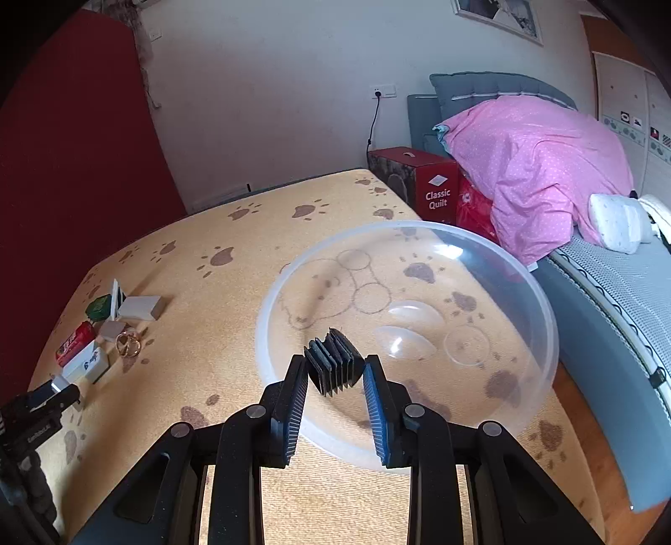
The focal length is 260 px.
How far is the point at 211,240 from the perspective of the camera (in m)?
0.369

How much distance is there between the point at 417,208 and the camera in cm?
117.1

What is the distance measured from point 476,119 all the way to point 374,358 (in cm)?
156.4

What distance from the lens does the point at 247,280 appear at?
27.7 cm

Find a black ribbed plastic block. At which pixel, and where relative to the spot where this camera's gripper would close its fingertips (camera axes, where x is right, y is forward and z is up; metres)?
[334,362], offset (-0.002, -0.015, 0.007)

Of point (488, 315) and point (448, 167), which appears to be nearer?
point (488, 315)

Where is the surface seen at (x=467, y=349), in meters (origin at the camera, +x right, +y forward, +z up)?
(0.099, 0.176, -0.040)

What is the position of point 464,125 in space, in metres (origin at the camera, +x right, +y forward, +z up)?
(0.700, 1.065, 0.938)

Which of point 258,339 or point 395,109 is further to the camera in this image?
point 395,109

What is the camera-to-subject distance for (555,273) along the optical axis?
28.69 inches

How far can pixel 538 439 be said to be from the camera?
0.113 m

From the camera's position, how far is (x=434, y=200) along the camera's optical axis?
3.820 ft

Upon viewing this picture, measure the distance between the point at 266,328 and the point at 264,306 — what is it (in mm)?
25

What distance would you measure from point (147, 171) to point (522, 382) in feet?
4.977

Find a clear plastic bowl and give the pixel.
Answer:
[542, 356]

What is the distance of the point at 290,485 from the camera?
0.415ft

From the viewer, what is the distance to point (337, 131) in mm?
1332

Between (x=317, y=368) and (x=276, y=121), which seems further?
(x=276, y=121)

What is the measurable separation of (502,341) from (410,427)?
0.149 metres
